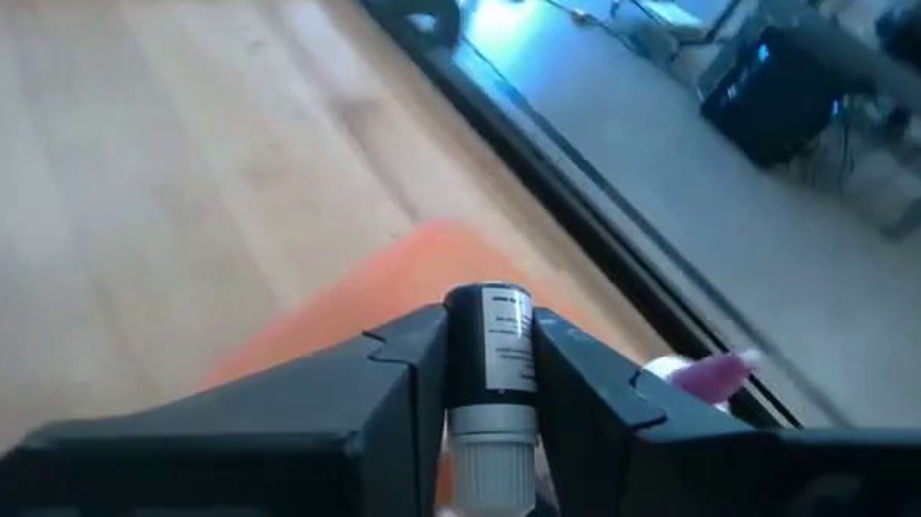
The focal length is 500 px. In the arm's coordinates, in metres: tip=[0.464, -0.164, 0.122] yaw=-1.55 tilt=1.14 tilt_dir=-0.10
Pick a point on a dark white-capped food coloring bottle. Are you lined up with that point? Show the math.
Dark white-capped food coloring bottle: pixel (492, 346)
Spot straight below the gripper: (493, 325)
Offset right in the image ≈ -0.004 m
Offset up in the image ≈ -0.012 m
Image right, in the arm's axes = (cos(yaw), sin(yaw)) = (cos(-1.55), sin(-1.55)) = (0.021, -1.000)
Image up, in the arm's axes = (-sin(yaw), cos(yaw)) = (1.000, 0.021)
Move = offset right · image right + offset up · image up = -0.004 · (0.021, -1.000) + (-0.012) · (1.000, 0.021) = (-0.012, 0.004) m
New position = tip + move = (0.464, -0.164) + (-0.012, 0.004) = (0.452, -0.160) m
Distance to move = √((-0.012)² + 0.004²) = 0.013 m
Lined up (within 0.02 m)? 0.013 < 0.02, so yes
